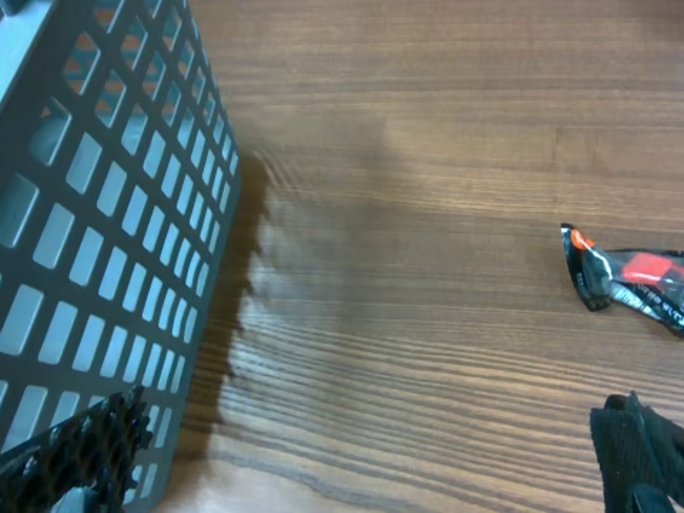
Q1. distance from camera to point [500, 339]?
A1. The depth is 36.3 cm.

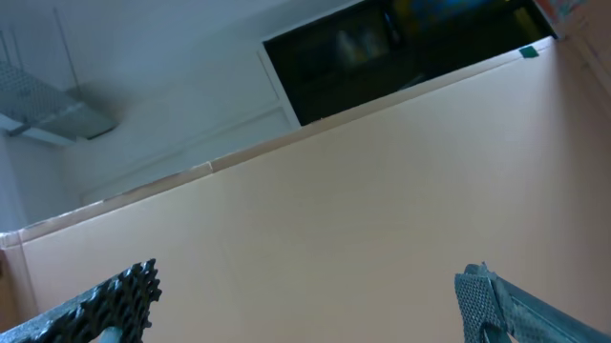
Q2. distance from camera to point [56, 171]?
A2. The depth is 227.9 cm.

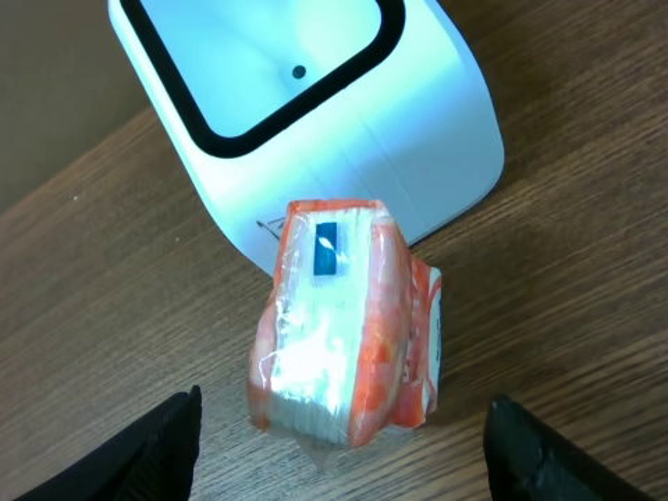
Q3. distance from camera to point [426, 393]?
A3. The depth is 10.7 cm.

